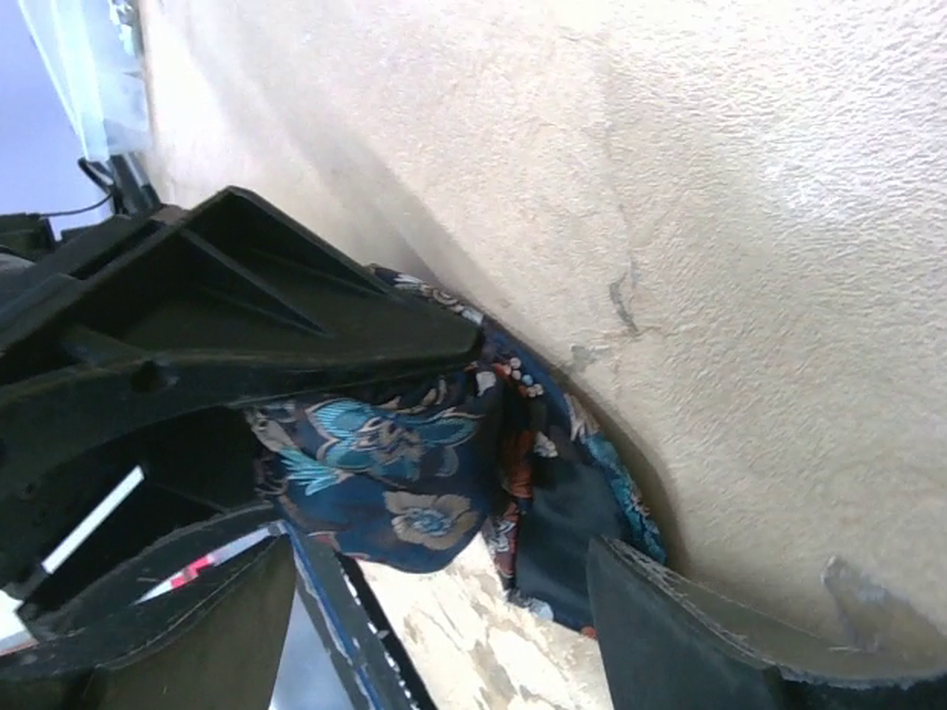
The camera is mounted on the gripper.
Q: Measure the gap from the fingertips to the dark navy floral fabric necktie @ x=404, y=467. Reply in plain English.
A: Distance is 2.0 cm.
